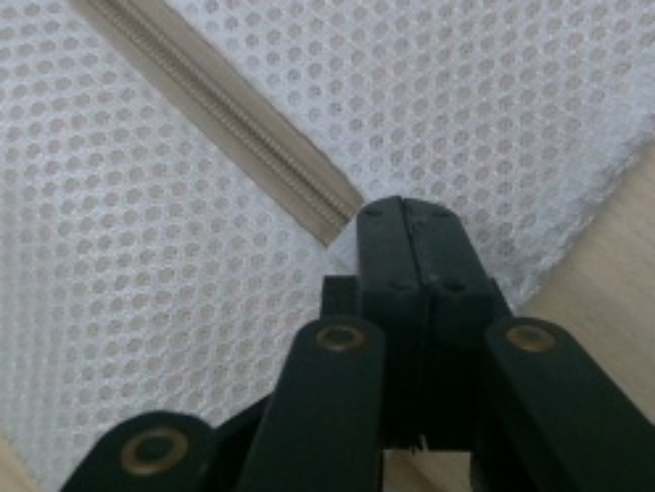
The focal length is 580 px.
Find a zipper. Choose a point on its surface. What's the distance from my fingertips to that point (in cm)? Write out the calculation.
Where the fingertips would meet: pixel (398, 247), depth ≈ 11.2 cm
Zipper: pixel (191, 78), depth ≈ 12.3 cm
Ahead = object depth - fingertip depth = 12.3 - 11.2 = 1.1 cm
Right of the fingertips ≈ -4.4 cm
Down from the fingertips ≈ -3.6 cm
Total distance = √(ahead² + right² + down²) = √(1.1² + (-4.4)² + (-3.6)²) = 5.8 cm
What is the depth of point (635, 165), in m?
0.108
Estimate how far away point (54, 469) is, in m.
0.122
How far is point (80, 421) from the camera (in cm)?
12.2
